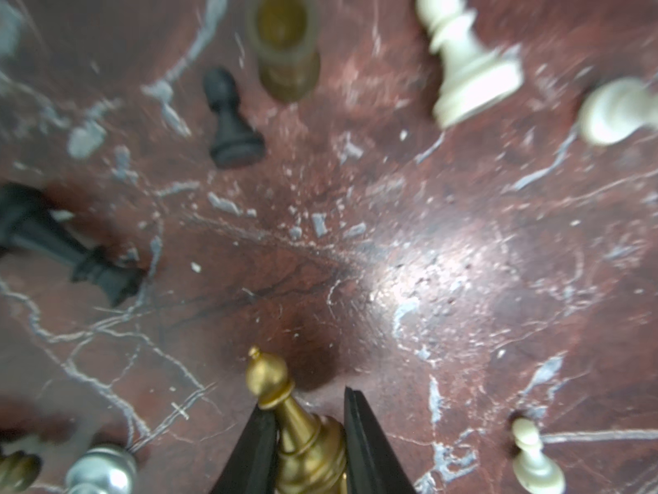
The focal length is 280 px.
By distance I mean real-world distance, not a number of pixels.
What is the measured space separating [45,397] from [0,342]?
2.5cm

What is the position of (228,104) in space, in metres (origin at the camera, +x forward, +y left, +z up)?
(0.072, 0.027, 0.036)

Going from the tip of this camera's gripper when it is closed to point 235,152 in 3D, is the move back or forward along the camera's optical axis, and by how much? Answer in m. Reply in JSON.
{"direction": "back", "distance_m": 0.024}

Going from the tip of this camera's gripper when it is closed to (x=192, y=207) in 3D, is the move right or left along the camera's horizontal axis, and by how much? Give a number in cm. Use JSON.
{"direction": "left", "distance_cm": 3.7}

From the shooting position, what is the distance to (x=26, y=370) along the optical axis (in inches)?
3.80

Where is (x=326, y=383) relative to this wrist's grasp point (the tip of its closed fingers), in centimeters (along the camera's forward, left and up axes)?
(1.4, -0.6, 0.0)

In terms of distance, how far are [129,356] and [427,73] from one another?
13.5 cm

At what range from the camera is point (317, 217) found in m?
0.090

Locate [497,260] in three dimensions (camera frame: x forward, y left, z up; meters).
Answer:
(0.100, -0.058, -0.004)

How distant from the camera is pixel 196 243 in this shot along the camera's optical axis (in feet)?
0.293

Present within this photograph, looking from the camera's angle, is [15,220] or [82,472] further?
[82,472]

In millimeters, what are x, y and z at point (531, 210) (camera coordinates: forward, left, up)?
(96, -66, 11)

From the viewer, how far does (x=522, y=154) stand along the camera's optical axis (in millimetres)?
91

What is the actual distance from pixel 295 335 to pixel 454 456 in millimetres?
89

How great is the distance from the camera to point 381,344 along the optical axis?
106 millimetres

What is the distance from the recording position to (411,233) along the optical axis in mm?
95

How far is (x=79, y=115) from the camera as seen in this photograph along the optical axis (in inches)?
2.98

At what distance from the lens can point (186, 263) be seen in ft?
0.298

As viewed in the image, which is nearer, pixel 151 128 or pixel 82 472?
pixel 151 128

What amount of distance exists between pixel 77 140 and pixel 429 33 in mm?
107

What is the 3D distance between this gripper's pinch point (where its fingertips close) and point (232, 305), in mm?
41

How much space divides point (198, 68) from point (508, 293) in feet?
0.402

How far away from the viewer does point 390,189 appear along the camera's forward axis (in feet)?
0.296

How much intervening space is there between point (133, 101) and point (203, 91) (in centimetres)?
2.1

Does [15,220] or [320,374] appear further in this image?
[320,374]
